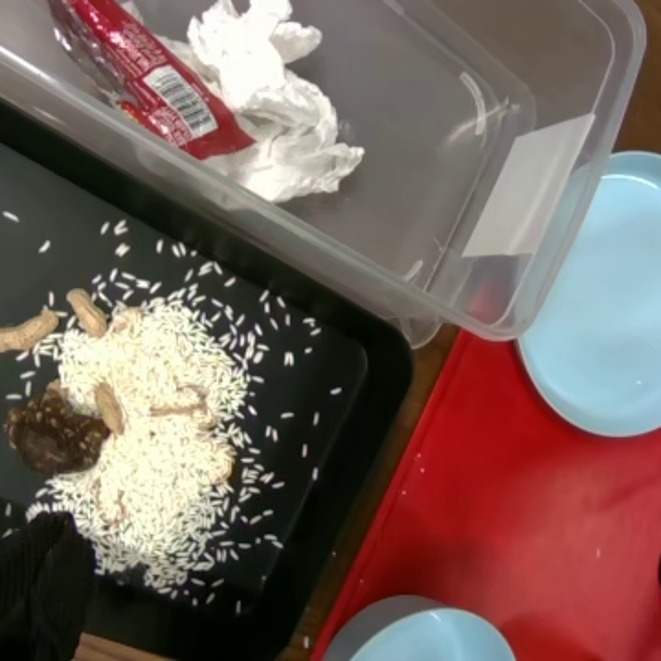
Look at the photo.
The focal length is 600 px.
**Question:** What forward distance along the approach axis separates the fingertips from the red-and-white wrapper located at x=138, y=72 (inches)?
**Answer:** About 7.7 in along the axis.

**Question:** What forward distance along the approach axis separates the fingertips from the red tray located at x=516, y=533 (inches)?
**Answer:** About 8.6 in along the axis.

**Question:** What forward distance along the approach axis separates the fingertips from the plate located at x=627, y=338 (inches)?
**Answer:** About 11.8 in along the axis.

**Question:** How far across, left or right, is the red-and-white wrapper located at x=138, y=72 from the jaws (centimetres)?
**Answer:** It comes to 9.9 cm left.

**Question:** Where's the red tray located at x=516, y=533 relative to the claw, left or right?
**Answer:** Right!

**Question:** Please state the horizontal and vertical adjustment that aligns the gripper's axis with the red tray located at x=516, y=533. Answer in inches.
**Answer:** You'd move 3.6 in right and 8.5 in down.

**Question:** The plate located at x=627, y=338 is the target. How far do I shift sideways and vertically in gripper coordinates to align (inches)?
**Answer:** The gripper should go 6.8 in right and 4.5 in down.

